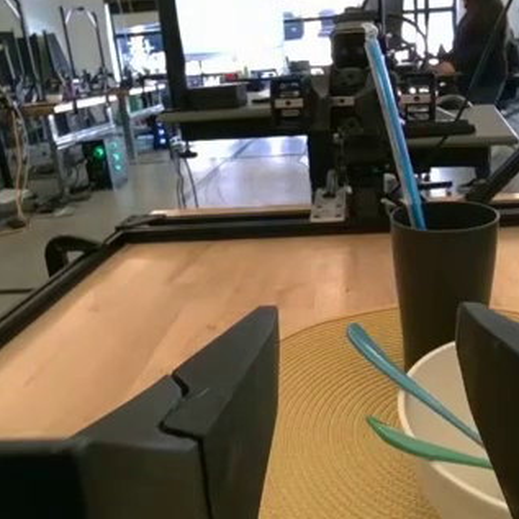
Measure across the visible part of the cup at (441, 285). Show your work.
True size ≈ 6.5 cm
Opposite edges: (397, 285), (490, 285)
Size in pixels = 490 − 397 = 93 px
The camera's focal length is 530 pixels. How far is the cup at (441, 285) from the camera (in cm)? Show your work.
Distance from the camera = focal length × true size ÷ size in pixels = 530 × 6.5 ÷ 93 = 37.0 cm
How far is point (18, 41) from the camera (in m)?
4.349
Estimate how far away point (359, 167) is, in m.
0.752
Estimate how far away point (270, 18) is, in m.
1.691
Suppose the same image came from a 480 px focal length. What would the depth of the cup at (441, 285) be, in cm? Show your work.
Distance from the camera = focal length × true size ÷ size in pixels = 480 × 6.5 ÷ 93 = 33.5 cm
